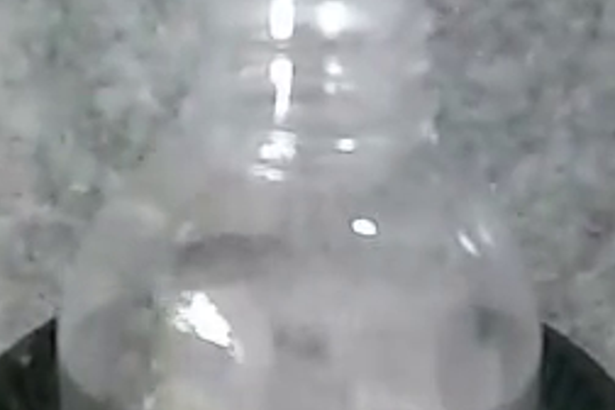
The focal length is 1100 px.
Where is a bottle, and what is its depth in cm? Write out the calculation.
Location: (298, 335)
Opposite edges: (62, 342), (538, 342)
Size in the image = 538 - 62 = 476 px
Physical size ≈ 4.9 cm
Distance from the camera = focal length × physical size / size in the image = 1100 × 4.9 / 476 = 11.3 cm
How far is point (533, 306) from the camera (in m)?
0.118
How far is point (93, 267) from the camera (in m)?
0.111
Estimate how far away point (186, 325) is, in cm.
10.8
